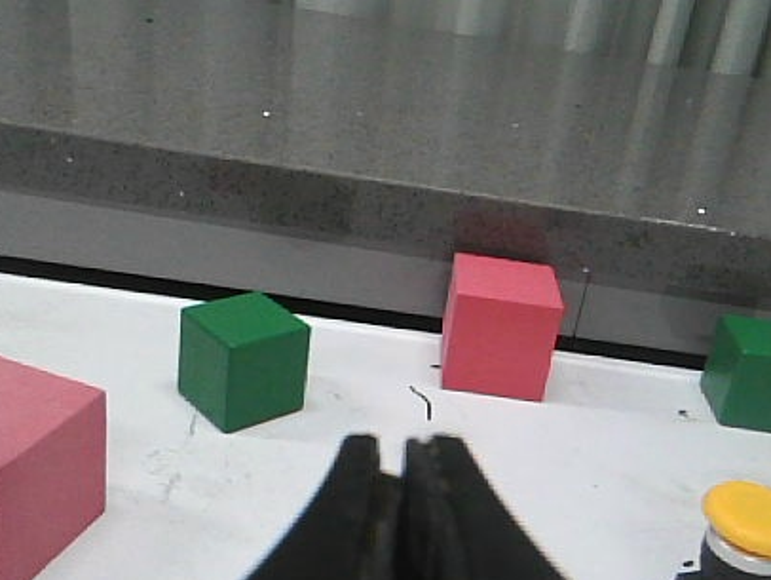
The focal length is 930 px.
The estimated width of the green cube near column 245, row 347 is 6.4 cm.
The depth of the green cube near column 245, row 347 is 44.5 cm.
